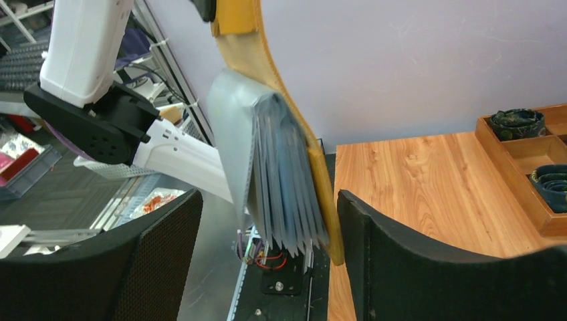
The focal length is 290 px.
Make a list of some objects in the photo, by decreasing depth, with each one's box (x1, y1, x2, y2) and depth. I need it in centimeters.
- gray plastic bin: [0, 145, 62, 201]; 275.2 cm
- wooden compartment tray: [475, 104, 567, 237]; 53.8 cm
- rolled dark green belt: [488, 109, 546, 141]; 51.2 cm

